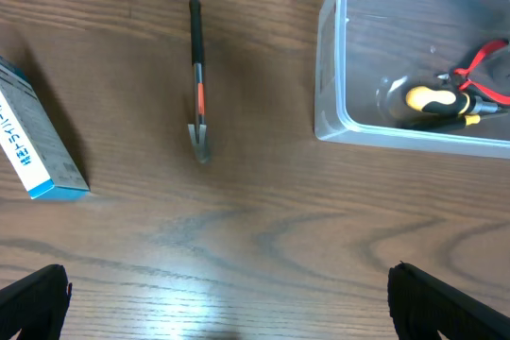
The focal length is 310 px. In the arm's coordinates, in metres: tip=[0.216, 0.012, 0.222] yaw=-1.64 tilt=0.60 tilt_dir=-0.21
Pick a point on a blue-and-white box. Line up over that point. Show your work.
Blue-and-white box: pixel (22, 117)
Where the gripper would land: (214, 232)
Gap right in the image: about -0.167 m
Gap up in the image: about 0.099 m
Image right, in the arm's axes = (cos(yaw), sin(yaw)) = (cos(-1.64), sin(-1.64)) = (-0.069, -0.998)
Image up, in the arm's axes = (-sin(yaw), cos(yaw)) = (0.998, -0.069)
Move = gap right * image right + gap up * image up = -0.167 * (-0.069, -0.998) + 0.099 * (0.998, -0.069) = (0.110, 0.160) m
Target = tip + move = (0.216, 0.012) + (0.110, 0.160) = (0.326, 0.172) m
Length of the move = sqrt(0.110^2 + 0.160^2) = 0.194 m
Lined up before the move (within 0.02 m)? 0.194 >= 0.02, so no
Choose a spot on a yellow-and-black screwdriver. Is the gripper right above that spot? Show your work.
Yellow-and-black screwdriver: pixel (433, 98)
Where the gripper would land: (214, 232)
Gap right in the image: about 0.242 m
Gap up in the image: about 0.150 m
Image right, in the arm's axes = (cos(yaw), sin(yaw)) = (cos(-1.64), sin(-1.64)) = (-0.069, -0.998)
Image up, in the arm's axes = (-sin(yaw), cos(yaw)) = (0.998, -0.069)
Move = gap right * image right + gap up * image up = 0.242 * (-0.069, -0.998) + 0.150 * (0.998, -0.069) = (0.133, -0.252) m
Target = tip + move = (0.216, 0.012) + (0.133, -0.252) = (0.349, -0.240) m
Length of the move = sqrt(0.133^2 + (-0.252)^2) = 0.285 m
Lined up (within 0.02 m)? 0.285 >= 0.02, so no
